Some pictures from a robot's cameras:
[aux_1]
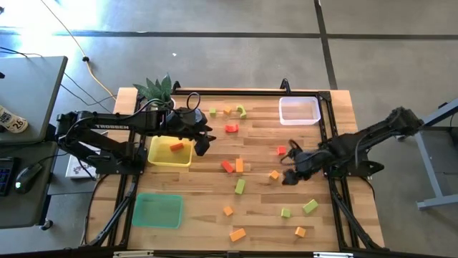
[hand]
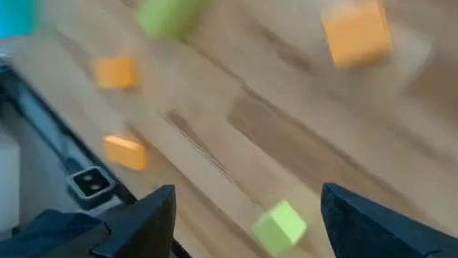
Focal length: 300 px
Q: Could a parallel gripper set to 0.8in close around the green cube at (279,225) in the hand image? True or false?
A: False.
